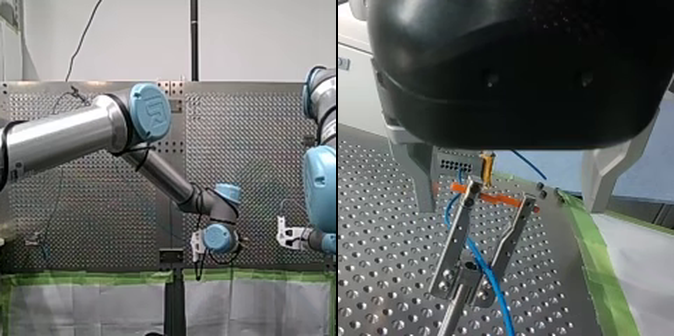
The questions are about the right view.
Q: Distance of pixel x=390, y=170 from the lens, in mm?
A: Roughly 548 mm.
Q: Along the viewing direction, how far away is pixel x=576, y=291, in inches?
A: Roughly 17.3 in.
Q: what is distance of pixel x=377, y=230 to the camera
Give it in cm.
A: Roughly 41.8 cm.
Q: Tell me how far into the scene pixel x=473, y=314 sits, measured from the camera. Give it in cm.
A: Roughly 35.2 cm.
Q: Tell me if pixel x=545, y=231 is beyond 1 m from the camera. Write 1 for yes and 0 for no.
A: 0
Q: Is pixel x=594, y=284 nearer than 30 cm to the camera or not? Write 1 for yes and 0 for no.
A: 0
